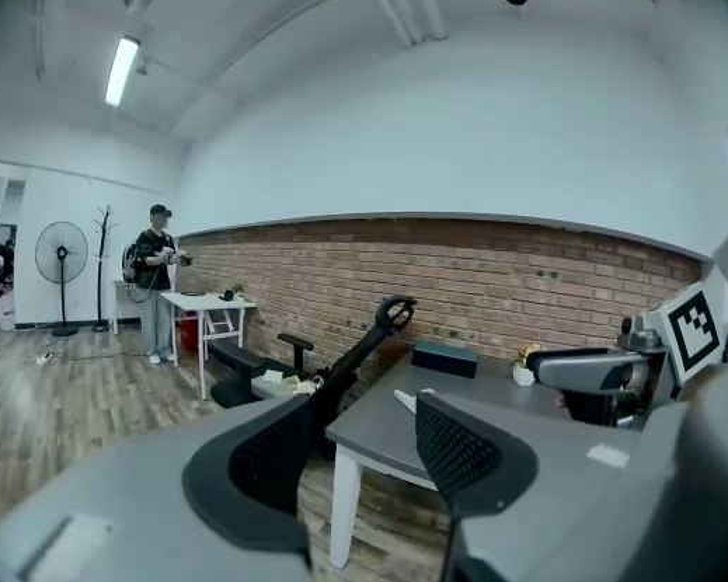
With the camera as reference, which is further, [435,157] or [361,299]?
[361,299]

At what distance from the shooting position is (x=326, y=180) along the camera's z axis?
121.9cm

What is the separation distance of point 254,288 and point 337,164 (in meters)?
1.193

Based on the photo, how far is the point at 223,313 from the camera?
1.574m

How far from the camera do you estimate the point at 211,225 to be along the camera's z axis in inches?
74.82

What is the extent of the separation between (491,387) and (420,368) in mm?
265

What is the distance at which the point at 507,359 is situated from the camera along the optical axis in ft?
2.924

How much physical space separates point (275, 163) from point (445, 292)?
60.97 inches

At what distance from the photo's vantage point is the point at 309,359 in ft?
4.646

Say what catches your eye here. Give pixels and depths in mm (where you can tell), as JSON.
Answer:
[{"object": "clip", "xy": [403, 400], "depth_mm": 516}, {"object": "person", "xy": [159, 278]}]

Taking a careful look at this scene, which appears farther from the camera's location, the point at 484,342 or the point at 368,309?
the point at 368,309

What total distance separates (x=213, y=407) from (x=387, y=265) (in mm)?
1602

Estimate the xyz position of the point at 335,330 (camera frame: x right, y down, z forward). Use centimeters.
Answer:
(-17.8, 25.0, 132.3)

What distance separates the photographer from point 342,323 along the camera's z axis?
1301mm

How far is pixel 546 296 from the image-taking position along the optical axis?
81.9cm

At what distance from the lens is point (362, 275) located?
1.247 m

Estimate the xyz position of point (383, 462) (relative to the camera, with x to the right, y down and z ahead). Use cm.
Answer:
(3.7, 32.3, 33.2)

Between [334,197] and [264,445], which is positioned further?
[334,197]
